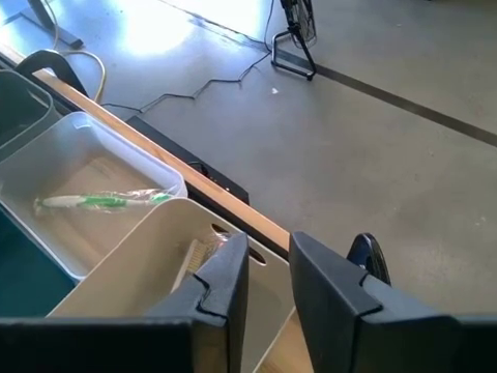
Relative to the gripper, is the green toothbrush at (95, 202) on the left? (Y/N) Y
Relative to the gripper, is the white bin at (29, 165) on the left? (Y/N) Y
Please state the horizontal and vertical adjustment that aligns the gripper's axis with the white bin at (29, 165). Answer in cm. left 24.6 cm / down 5.2 cm
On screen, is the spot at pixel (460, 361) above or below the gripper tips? below
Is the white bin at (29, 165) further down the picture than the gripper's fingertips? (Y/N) N
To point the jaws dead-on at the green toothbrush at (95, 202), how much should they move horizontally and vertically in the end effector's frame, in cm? left 16.9 cm / down 8.8 cm
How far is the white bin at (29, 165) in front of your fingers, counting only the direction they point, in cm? 25.5 cm
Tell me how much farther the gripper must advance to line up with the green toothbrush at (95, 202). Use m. 0.235 m
